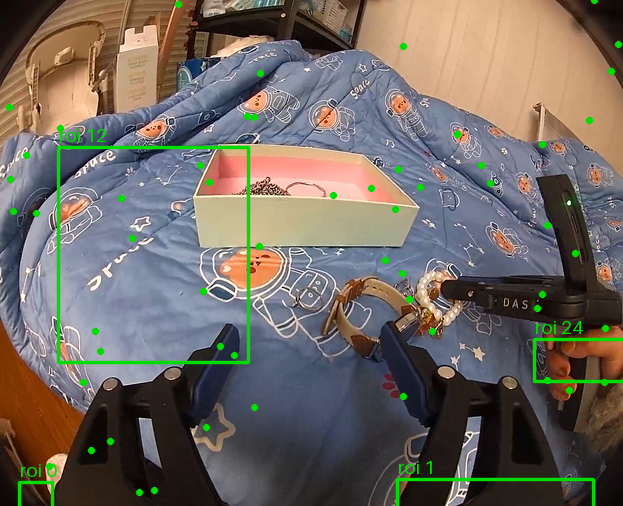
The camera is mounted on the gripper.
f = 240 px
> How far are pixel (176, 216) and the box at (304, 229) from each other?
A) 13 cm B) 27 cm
A)
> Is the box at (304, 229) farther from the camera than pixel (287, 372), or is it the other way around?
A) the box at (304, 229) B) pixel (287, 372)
A)
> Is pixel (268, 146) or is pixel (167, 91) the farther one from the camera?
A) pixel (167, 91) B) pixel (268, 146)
A)
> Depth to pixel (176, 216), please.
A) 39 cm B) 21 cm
B)
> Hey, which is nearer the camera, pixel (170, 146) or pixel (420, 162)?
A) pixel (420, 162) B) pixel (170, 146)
B)
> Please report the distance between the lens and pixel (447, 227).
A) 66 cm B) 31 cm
B)
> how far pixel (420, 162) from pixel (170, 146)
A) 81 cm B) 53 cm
B)
